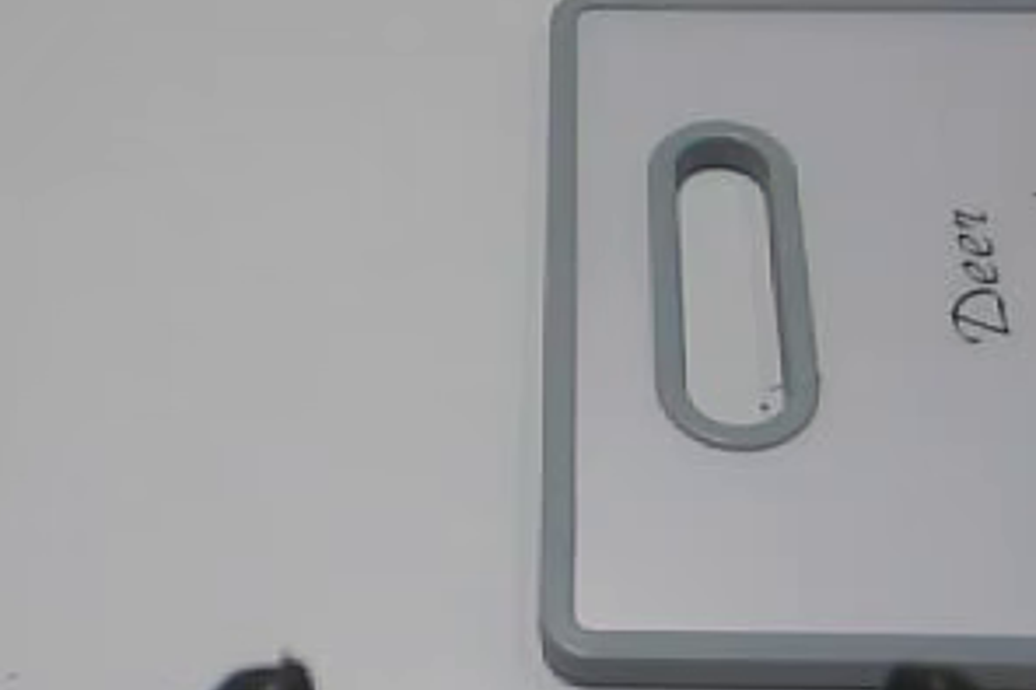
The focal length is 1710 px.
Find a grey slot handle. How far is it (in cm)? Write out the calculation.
Position in the image: (705, 145)
Edge pixels: (651, 291), (808, 282)
Span in the image = sqrt((808 - 651)**2 + (291 - 282)**2) = 157 px
Real span ~ 4.1 cm
Depth = focal length * real span / span in the image = 1710 * 4.1 / 157 = 44.7 cm
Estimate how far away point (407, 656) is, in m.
0.378
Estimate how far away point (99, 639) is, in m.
0.381
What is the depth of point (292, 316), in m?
0.442
